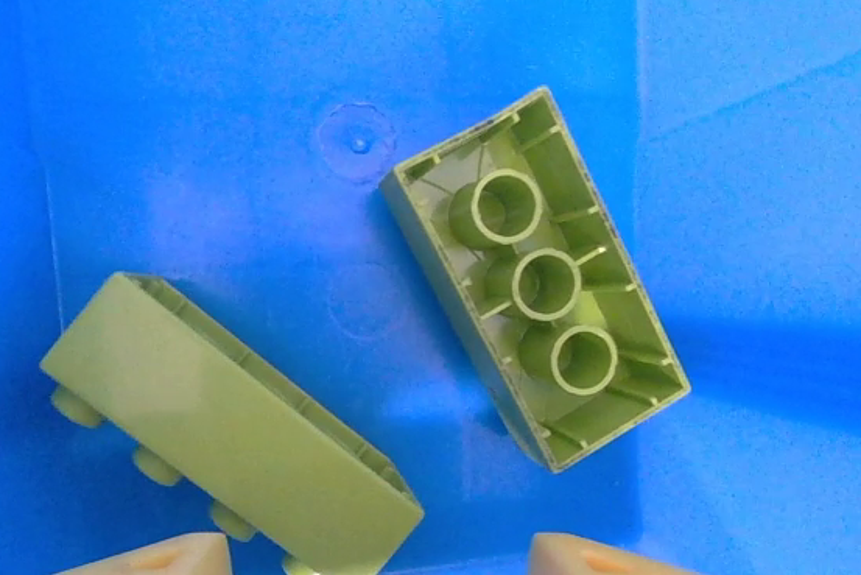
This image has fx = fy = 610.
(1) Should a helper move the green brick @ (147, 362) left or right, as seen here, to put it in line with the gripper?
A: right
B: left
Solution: A
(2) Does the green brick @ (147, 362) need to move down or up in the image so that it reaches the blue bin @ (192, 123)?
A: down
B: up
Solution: B
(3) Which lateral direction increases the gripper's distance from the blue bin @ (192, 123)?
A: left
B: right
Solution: B
